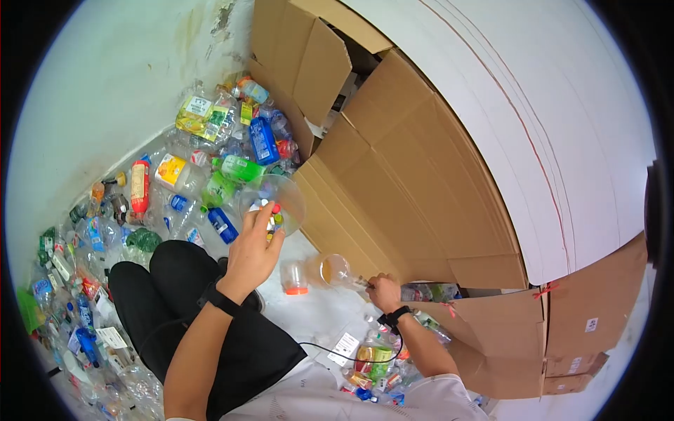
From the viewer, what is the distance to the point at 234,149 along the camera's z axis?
721mm

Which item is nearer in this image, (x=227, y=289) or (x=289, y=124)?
(x=227, y=289)

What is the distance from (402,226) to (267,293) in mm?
574

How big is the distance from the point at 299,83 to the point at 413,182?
16.87 inches

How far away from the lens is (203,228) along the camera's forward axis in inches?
29.65

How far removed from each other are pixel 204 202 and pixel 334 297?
652 mm

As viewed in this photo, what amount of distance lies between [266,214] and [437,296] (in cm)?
111.0

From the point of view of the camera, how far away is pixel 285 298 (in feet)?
2.627

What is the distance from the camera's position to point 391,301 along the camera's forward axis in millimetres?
509

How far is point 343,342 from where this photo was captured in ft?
2.818

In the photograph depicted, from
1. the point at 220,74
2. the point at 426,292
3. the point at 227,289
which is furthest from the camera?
the point at 426,292

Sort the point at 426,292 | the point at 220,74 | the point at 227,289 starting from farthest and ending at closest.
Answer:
the point at 426,292 > the point at 220,74 > the point at 227,289

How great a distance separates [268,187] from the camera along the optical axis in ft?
2.725

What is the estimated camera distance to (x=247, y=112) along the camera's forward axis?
0.732 metres

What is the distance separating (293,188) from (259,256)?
0.557 metres

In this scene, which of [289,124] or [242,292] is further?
[289,124]

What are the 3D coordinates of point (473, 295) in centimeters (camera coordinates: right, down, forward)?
(53.3, 31.0, 65.7)

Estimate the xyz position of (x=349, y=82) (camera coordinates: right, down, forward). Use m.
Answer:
(0.047, -0.426, 0.603)

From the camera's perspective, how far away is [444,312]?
3.099 feet

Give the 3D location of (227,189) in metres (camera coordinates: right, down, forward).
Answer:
(-0.417, -0.097, 0.758)

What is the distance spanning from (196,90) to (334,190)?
27.86 inches

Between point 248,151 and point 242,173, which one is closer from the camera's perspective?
point 242,173

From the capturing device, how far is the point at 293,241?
93.5 cm
